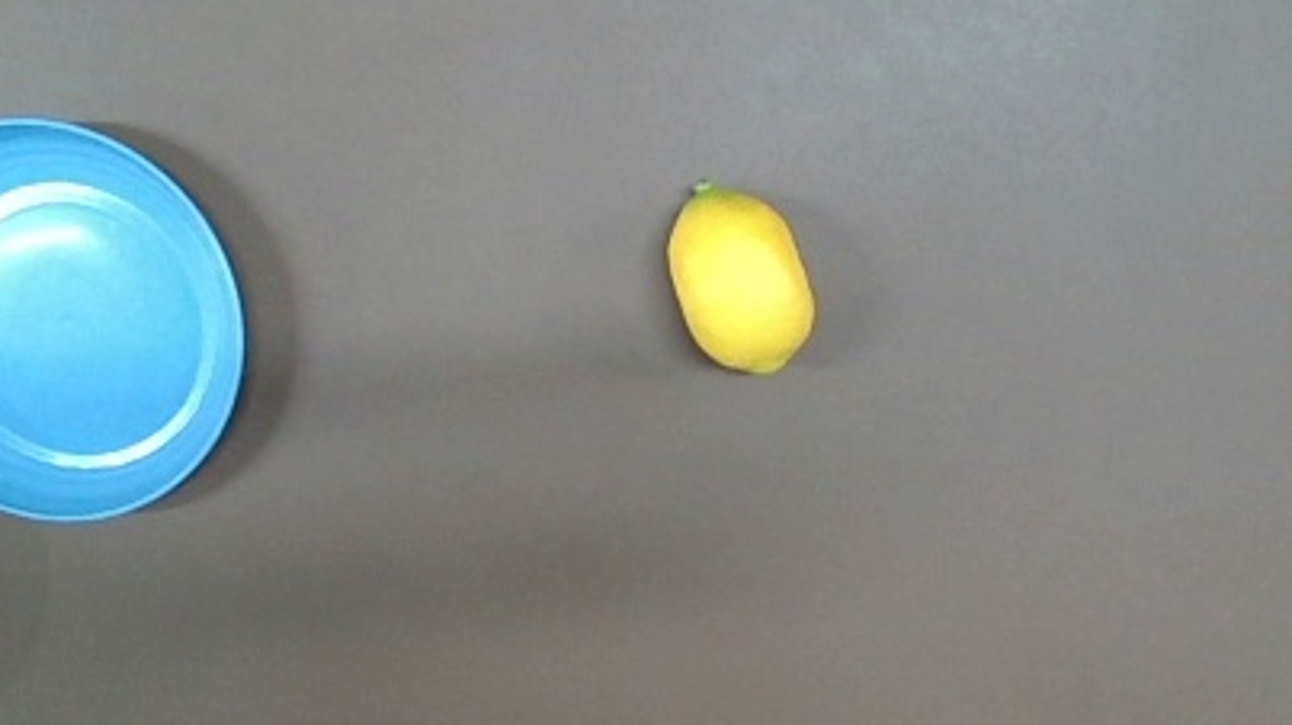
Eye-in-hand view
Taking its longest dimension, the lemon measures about 4 inches.
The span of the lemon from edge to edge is 2 inches.
